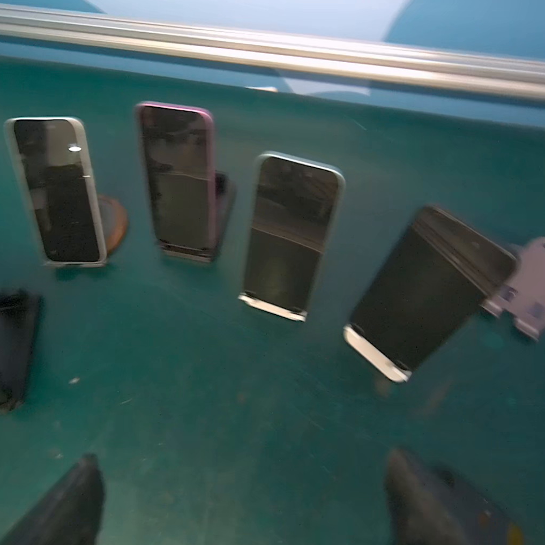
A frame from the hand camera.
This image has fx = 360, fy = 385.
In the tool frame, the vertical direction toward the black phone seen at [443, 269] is down.
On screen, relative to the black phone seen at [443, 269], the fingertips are lower.
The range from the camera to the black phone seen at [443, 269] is 265 mm.
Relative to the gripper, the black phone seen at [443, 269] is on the right.
